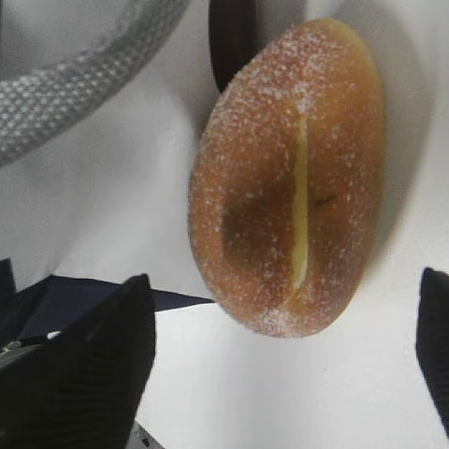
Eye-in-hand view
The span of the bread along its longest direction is 106 mm.
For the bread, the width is 63 mm.
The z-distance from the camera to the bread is 140 mm.
